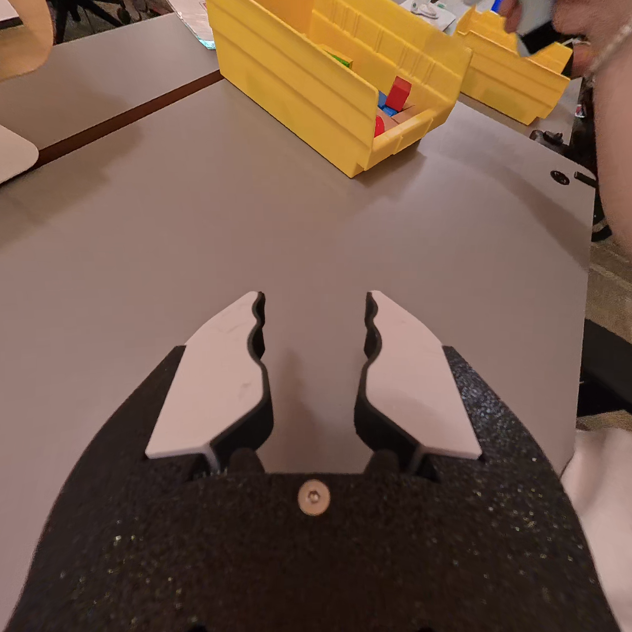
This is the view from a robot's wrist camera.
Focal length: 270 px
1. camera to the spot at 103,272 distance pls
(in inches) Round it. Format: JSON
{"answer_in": 9}
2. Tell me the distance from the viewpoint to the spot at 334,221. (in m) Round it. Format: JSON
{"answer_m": 0.31}
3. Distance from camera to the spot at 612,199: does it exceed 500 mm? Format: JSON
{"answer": false}
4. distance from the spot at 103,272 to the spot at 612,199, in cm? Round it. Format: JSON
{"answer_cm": 52}
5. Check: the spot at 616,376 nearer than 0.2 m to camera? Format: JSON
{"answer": false}
